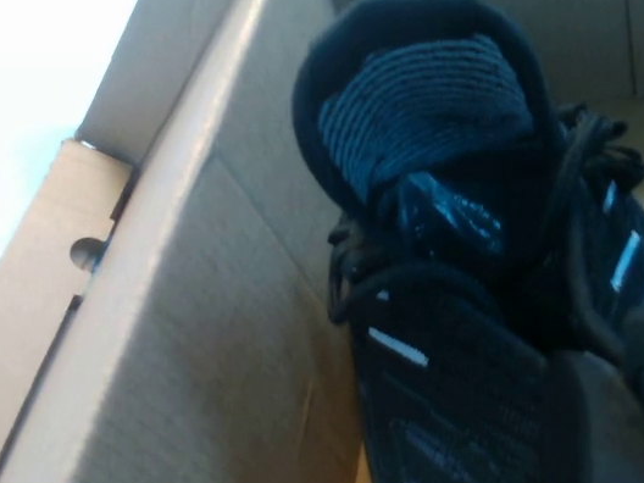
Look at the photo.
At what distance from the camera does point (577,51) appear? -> It's roughly 0.309 m from the lens.
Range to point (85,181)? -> Approximately 0.322 m.
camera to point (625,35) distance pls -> 0.299 m from the camera.
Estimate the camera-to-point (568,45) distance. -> Maybe 0.307 m.
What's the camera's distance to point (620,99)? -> The camera is 0.327 m from point (620,99).
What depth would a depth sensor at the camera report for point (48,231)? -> Its depth is about 0.309 m.
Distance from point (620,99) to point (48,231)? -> Roughly 0.253 m.
